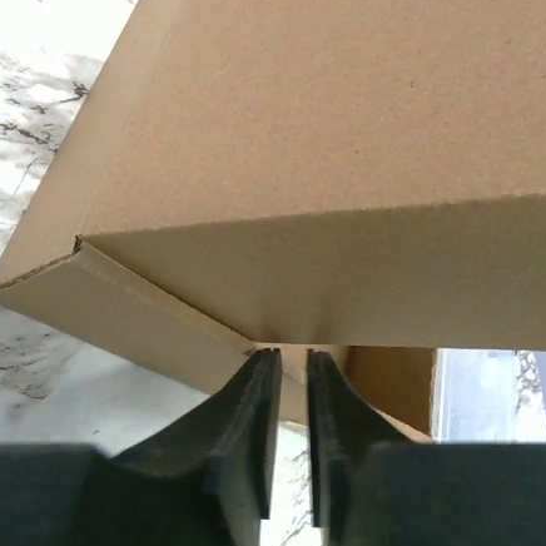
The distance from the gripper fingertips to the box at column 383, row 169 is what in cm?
About 7.9 cm straight-line.
